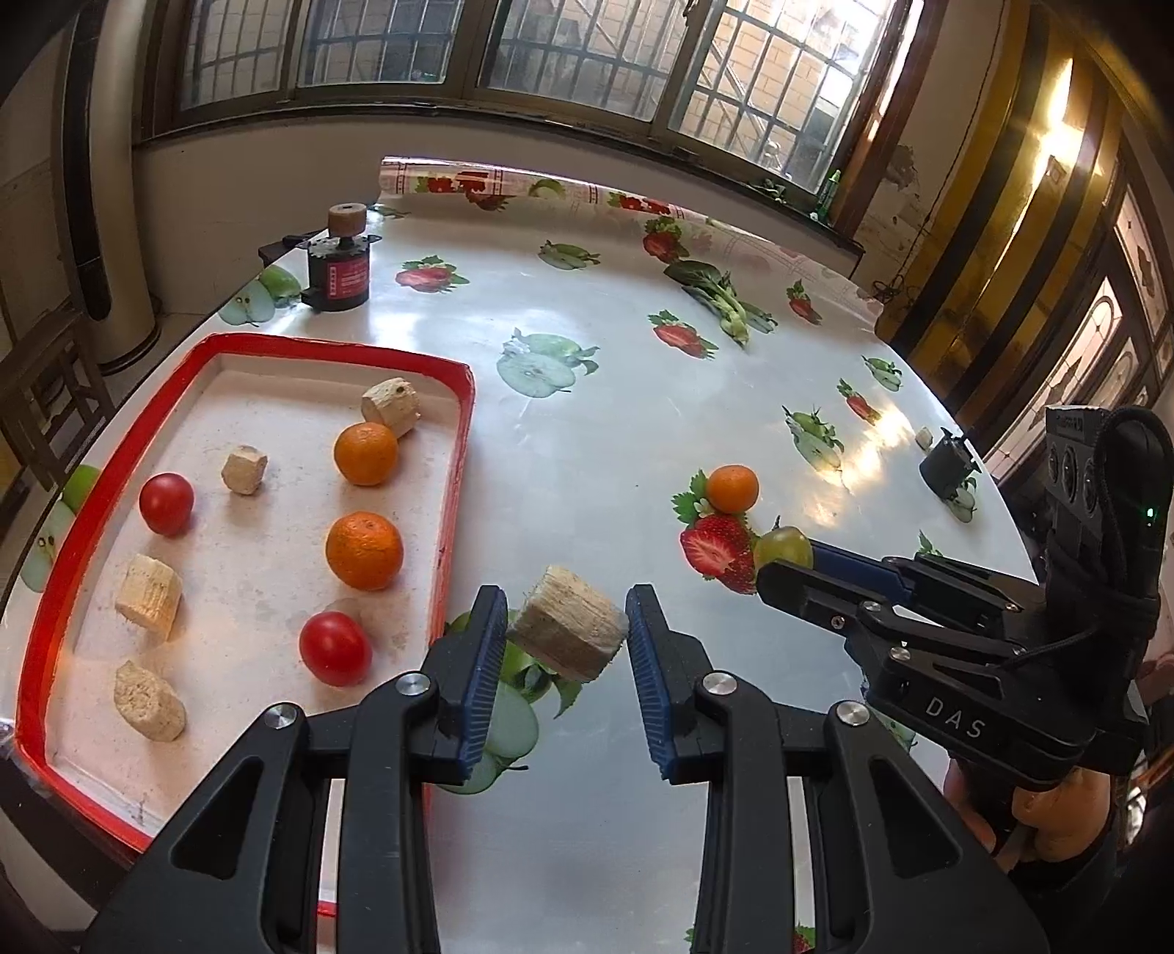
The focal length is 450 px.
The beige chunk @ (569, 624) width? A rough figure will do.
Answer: about 3 centimeters
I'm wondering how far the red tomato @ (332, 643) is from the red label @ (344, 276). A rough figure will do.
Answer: about 30 centimeters
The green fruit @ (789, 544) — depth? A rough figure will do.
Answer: about 17 centimeters
